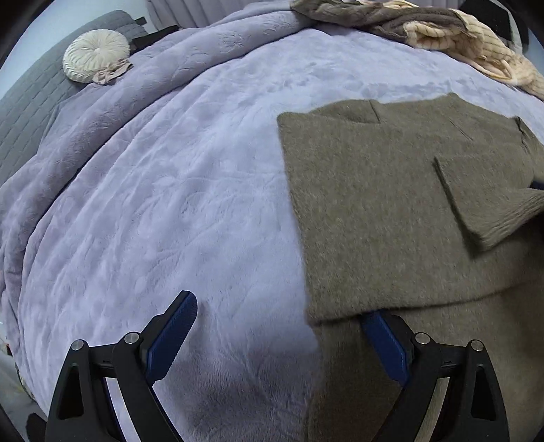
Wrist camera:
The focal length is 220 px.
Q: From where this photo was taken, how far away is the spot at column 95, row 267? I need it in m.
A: 0.158 metres
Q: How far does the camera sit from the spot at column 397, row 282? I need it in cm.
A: 9.7 centimetres
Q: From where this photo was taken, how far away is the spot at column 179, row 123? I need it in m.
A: 0.217 metres
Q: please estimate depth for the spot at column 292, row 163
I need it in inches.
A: 5.9 inches
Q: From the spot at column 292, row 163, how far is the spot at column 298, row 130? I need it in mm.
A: 34 millimetres
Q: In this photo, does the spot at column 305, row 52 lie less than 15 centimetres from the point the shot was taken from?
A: no
